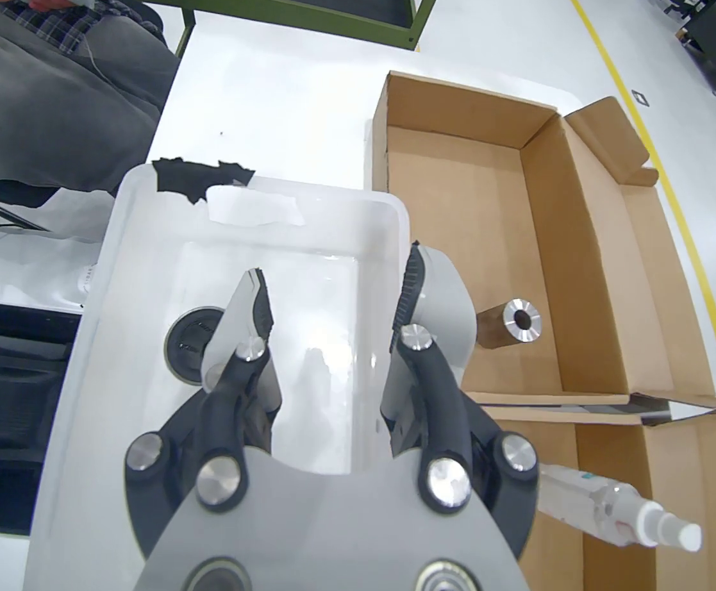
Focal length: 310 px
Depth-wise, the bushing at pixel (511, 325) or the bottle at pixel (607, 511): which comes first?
the bottle
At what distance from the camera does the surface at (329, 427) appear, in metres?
about 0.272 m
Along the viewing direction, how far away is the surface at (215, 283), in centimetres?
about 28.0 cm
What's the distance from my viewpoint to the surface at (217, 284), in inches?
about 11.0 in
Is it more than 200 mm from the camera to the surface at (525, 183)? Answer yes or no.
yes
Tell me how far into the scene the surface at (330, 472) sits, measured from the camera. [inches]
about 10.4 in
